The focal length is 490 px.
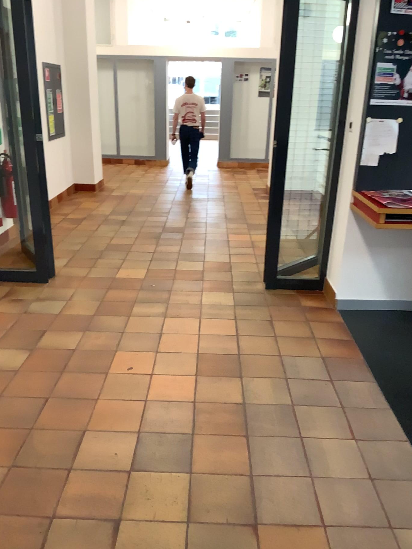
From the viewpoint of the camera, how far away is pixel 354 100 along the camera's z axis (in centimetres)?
319

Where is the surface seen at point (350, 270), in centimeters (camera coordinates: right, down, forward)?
(106, -3, 357)

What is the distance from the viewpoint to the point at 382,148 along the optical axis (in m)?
3.19

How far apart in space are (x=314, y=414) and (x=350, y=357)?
2.19 ft

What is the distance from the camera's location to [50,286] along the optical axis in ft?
12.8

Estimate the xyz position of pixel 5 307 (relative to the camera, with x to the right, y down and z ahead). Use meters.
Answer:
(-1.47, 0.24, 3.54)

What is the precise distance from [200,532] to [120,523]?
0.97 feet

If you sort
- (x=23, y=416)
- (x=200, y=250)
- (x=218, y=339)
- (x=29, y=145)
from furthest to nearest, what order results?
(x=200, y=250), (x=29, y=145), (x=218, y=339), (x=23, y=416)

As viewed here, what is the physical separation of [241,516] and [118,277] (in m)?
2.60

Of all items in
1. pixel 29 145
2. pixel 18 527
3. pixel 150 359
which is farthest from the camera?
pixel 29 145

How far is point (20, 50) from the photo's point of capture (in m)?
3.43

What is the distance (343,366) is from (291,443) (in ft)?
2.65

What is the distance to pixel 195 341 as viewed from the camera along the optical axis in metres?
3.13

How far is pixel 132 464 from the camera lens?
2.08 meters

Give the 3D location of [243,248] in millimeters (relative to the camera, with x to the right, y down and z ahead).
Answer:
(385, -270, 4969)

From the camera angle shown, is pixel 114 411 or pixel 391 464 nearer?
pixel 391 464

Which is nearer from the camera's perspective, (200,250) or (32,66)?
(32,66)

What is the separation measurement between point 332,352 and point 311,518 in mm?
1322

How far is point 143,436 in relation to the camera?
7.37 ft

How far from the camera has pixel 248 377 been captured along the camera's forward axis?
2742 mm

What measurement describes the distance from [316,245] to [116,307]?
2115 millimetres

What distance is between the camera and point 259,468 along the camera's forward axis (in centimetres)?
208

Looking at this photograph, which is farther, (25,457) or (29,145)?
(29,145)
